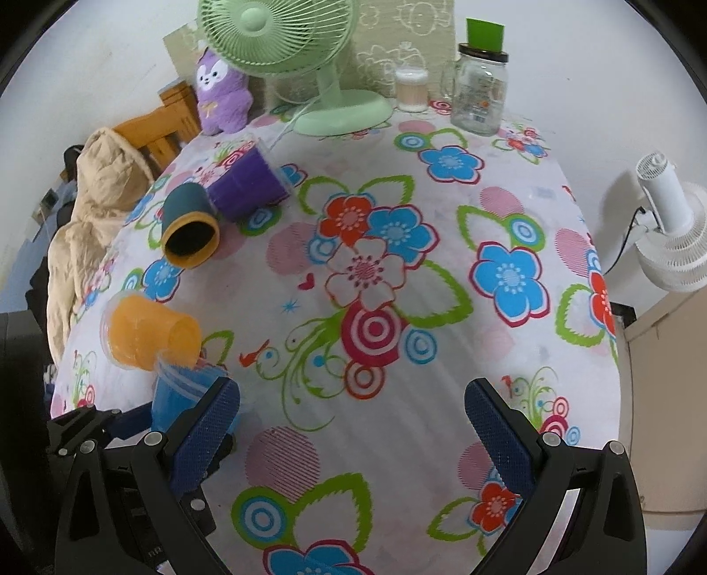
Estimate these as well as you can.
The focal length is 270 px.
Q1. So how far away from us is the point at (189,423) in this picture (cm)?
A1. Close to 7 centimetres.

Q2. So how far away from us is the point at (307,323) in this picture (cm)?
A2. Close to 22 centimetres.

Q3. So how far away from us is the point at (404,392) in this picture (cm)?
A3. Close to 18 centimetres.

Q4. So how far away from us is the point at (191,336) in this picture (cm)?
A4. Close to 20 centimetres.

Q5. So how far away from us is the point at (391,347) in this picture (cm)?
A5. Close to 20 centimetres.

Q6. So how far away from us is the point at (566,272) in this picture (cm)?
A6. Close to 20 centimetres.

